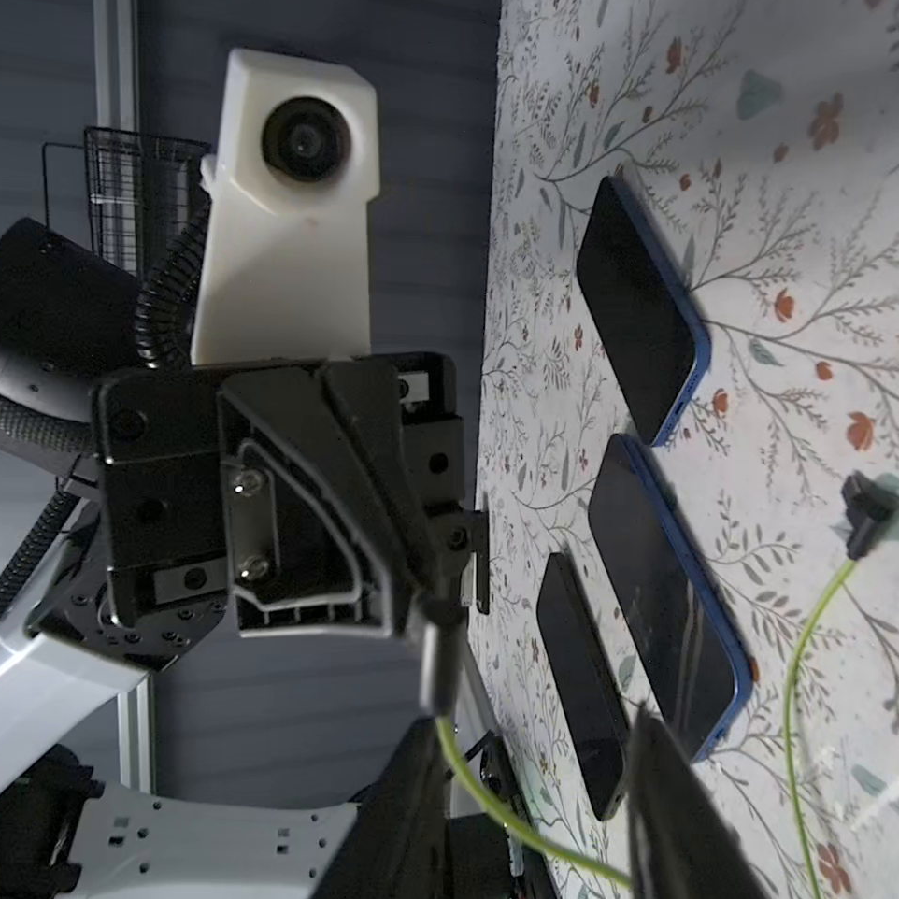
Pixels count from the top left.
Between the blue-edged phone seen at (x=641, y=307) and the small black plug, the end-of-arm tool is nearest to the small black plug.
